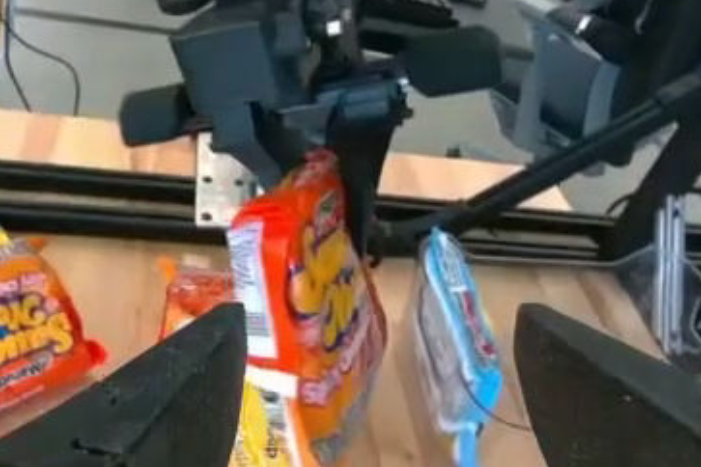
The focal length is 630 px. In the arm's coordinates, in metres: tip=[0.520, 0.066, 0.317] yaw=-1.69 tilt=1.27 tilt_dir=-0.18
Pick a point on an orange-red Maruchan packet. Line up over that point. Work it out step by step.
Orange-red Maruchan packet: pixel (311, 292)
Spot straight below the gripper: below the picture
Gap right in the picture ≈ -0.001 m
Gap up in the picture ≈ 0.090 m
Picture right, in the arm's axes = (cos(yaw), sin(yaw)) = (cos(-1.69), sin(-1.69)) = (-0.119, -0.993)
Picture up, in the arm's axes = (-sin(yaw), cos(yaw)) = (0.993, -0.119)
Move = gap right · picture right + gap up · picture up = -0.001 · (-0.119, -0.993) + 0.090 · (0.993, -0.119) = (0.089, -0.010) m
Target = tip + move = (0.520, 0.066) + (0.089, -0.010) = (0.609, 0.056) m
Length of the move = √(0.089² + (-0.010)²) = 0.090 m
Already lined up (within 0.02 m)? 0.090 ≥ 0.02, so no
